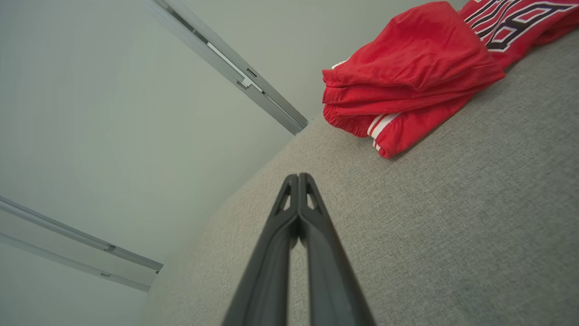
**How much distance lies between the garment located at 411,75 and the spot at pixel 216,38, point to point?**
Best guess: 56.8 centimeters.

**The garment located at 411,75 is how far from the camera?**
That's 21.0 centimeters.

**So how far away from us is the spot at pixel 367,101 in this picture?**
The camera is 24.9 centimeters from the spot at pixel 367,101.

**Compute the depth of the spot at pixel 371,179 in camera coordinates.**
It's about 24.7 centimeters away.

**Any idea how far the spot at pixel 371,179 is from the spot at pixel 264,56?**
About 54.9 centimeters apart.

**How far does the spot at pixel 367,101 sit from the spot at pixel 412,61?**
Just about 5.6 centimeters.

